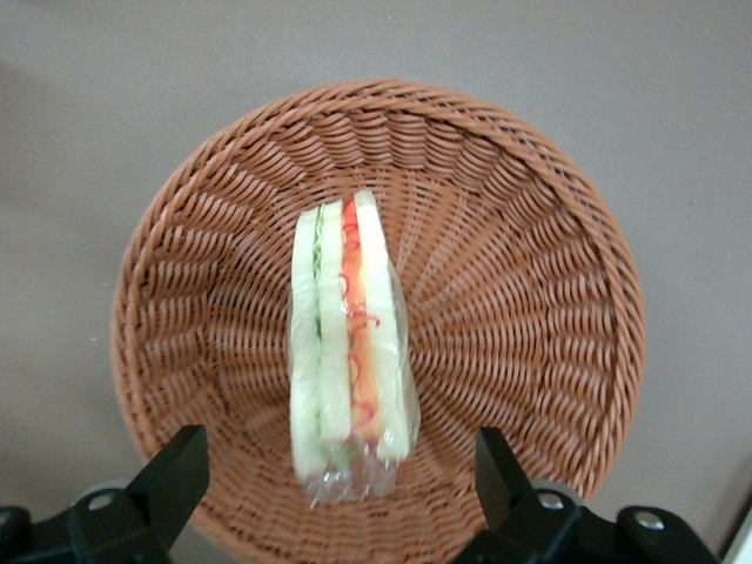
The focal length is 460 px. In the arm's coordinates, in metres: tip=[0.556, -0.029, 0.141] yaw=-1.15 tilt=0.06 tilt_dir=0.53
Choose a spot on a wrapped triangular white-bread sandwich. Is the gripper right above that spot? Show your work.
Wrapped triangular white-bread sandwich: pixel (349, 341)
Spot straight below the gripper: (349, 409)
Offset right in the image: about -0.001 m
Offset up in the image: about 0.025 m
Image right, in the arm's axes = (cos(yaw), sin(yaw)) = (cos(-1.15), sin(-1.15)) = (0.408, -0.913)
Image up, in the arm's axes = (-sin(yaw), cos(yaw)) = (0.913, 0.408)
Move = offset right * image right + offset up * image up = -0.001 * (0.408, -0.913) + 0.025 * (0.913, 0.408) = (0.022, 0.011) m
Target = tip + move = (0.556, -0.029) + (0.022, 0.011) = (0.578, -0.018) m
Distance to move = sqrt(0.022^2 + 0.011^2) = 0.025 m
Lined up (within 0.02 m)? 0.025 >= 0.02, so no
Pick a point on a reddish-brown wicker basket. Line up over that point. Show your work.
Reddish-brown wicker basket: pixel (529, 295)
Spot straight below the gripper: (349, 409)
Offset right in the image: about 0.106 m
Offset up in the image: about 0.032 m
Image right, in the arm's axes = (cos(yaw), sin(yaw)) = (cos(-1.15), sin(-1.15)) = (0.408, -0.913)
Image up, in the arm's axes = (-sin(yaw), cos(yaw)) = (0.913, 0.408)
Move = offset right * image right + offset up * image up = 0.106 * (0.408, -0.913) + 0.032 * (0.913, 0.408) = (0.072, -0.084) m
Target = tip + move = (0.556, -0.029) + (0.072, -0.084) = (0.628, -0.113) m
Distance to move = sqrt(0.072^2 + (-0.084)^2) = 0.111 m
Lined up to begin with (within 0.02 m)? 0.111 >= 0.02, so no
